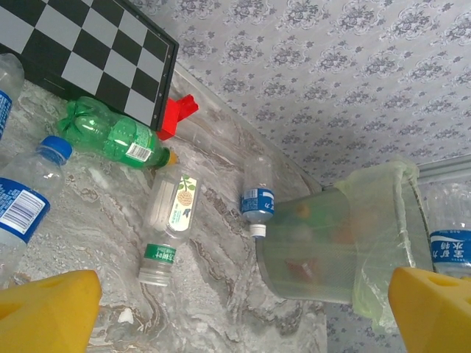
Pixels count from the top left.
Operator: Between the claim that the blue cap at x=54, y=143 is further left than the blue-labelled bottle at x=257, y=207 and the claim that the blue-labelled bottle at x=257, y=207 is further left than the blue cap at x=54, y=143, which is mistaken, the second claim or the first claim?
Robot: the second claim
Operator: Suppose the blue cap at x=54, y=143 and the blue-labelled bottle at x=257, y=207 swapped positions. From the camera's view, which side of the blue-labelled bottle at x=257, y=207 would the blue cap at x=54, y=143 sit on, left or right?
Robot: right
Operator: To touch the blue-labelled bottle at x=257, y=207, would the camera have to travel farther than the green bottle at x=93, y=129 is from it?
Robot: yes
